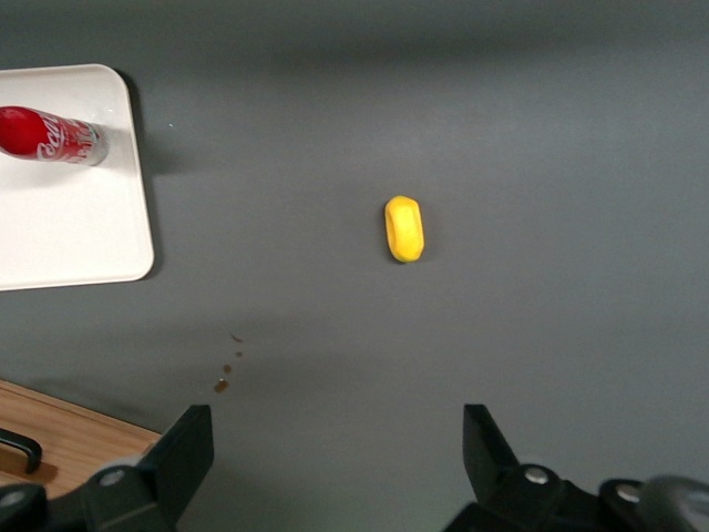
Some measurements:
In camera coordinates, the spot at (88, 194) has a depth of 54.2 centimeters.
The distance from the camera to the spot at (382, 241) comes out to 56.1 centimeters.
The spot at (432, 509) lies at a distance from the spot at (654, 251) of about 48.4 centimeters.
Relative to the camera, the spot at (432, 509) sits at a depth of 63.2 centimeters.
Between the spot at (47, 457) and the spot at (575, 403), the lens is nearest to the spot at (47, 457).
